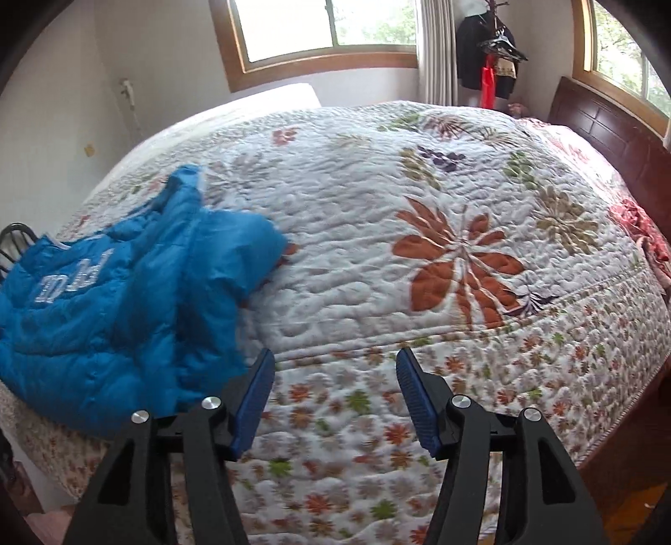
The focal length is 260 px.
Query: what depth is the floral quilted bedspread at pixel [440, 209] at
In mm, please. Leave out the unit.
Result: 274
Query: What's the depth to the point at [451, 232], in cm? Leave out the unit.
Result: 26.0
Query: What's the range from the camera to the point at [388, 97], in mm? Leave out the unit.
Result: 1613
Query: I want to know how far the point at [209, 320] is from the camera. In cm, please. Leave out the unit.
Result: 13.4
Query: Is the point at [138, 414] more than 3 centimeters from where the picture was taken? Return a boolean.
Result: true
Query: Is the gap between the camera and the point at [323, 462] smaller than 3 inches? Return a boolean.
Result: false
